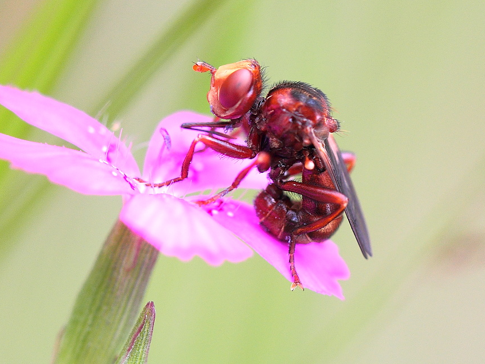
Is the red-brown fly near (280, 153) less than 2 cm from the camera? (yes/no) no
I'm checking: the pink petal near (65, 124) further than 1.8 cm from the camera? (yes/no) yes
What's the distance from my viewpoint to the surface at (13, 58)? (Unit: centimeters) 3.4 cm
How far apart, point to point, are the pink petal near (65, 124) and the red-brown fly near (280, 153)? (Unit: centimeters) 0.9 cm
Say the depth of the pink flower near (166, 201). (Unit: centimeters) 3.1 cm
